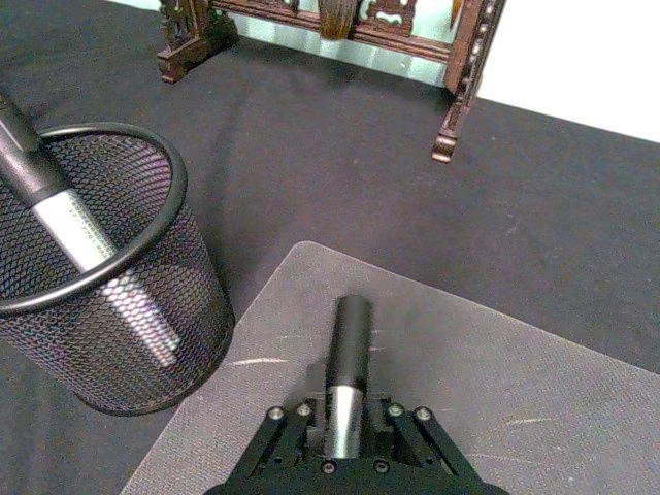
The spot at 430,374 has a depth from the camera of 19.6 centimeters.
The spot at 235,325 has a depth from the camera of 21.4 centimeters.
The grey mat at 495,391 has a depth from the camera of 19.1 centimeters.
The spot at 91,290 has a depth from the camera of 11.3 centimeters.
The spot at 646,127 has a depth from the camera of 31.4 centimeters.
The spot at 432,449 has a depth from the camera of 12.5 centimeters.
